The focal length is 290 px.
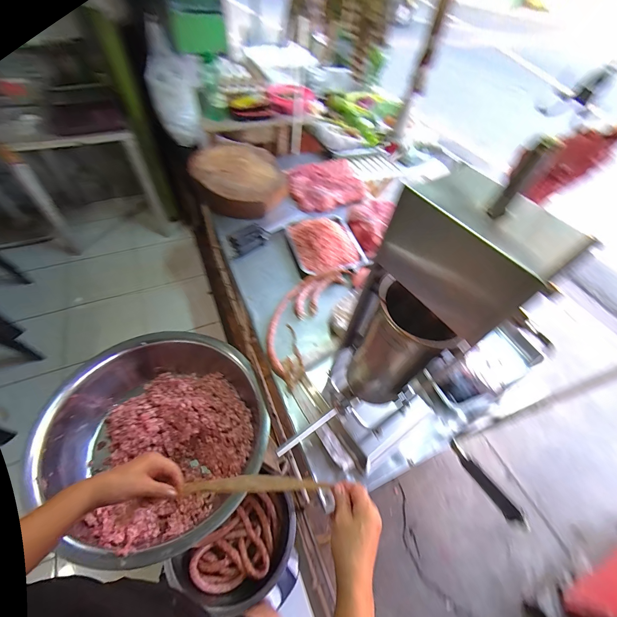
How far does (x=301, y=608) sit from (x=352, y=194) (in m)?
1.561

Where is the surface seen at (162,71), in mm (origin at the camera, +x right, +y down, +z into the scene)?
(-639, -1038, 1263)

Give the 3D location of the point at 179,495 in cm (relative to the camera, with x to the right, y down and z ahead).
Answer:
(-21.0, 30.3, 46.8)

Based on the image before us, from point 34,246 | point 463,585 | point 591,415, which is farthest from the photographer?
point 34,246

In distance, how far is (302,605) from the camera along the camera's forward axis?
97.0 cm

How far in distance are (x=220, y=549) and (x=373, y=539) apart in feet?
3.062

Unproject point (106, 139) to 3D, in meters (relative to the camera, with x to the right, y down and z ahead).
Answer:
(-1.041, -0.871, 1.484)

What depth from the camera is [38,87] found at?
1.534 meters

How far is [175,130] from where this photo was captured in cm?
132.4

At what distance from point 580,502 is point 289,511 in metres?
1.476

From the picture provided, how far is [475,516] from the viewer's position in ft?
4.038

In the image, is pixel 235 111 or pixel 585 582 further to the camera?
pixel 235 111

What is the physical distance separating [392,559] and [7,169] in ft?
8.813

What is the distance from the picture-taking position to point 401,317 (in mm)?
549

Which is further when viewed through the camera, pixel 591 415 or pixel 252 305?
pixel 591 415

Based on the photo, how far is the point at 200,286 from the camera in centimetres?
175.5

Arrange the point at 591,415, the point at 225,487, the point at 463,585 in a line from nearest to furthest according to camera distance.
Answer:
the point at 225,487, the point at 463,585, the point at 591,415

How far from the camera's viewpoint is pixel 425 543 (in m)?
1.205

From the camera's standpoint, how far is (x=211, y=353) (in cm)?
101.9

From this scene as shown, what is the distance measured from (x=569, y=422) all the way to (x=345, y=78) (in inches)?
92.17

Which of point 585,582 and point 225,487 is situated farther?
point 585,582

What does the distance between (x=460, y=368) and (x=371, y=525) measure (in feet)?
1.717

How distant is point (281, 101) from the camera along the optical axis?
4.565 ft
